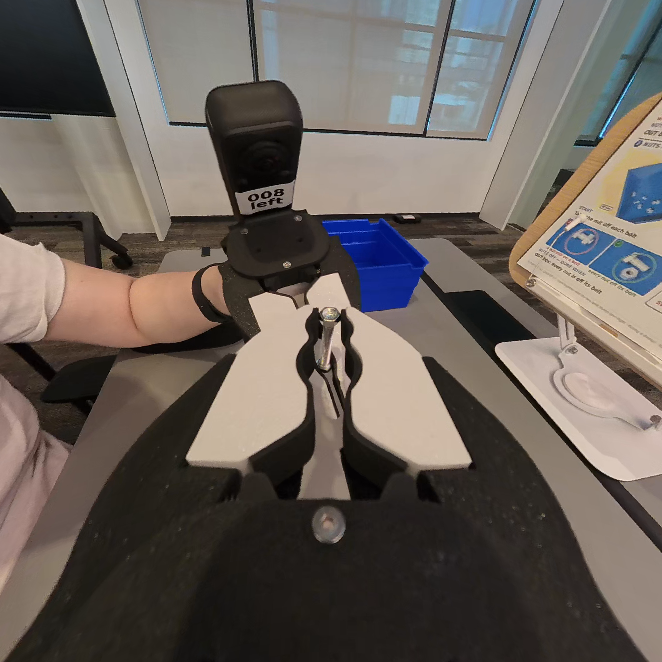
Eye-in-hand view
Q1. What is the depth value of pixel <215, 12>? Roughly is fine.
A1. Roughly 1.88 meters from the viewpoint.

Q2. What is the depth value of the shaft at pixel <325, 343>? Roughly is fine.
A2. Roughly 0.15 meters from the viewpoint.

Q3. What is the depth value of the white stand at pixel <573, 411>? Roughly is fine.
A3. Roughly 0.38 meters from the viewpoint.

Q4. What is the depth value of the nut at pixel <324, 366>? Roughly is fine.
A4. Roughly 0.17 meters from the viewpoint.

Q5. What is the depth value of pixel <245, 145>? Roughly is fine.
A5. Roughly 0.13 meters from the viewpoint.

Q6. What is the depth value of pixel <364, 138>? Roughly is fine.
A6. Roughly 2.54 meters from the viewpoint.

